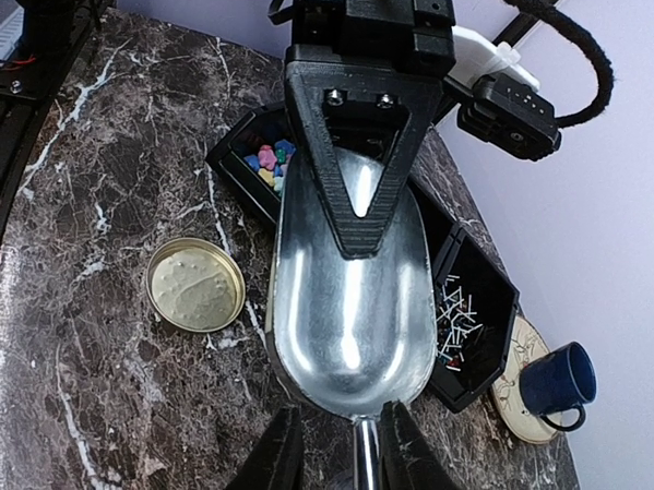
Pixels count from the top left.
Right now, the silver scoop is five centimetres from the gripper tips.
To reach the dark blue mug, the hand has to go right.
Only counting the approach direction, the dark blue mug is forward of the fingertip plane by twenty-one centimetres.
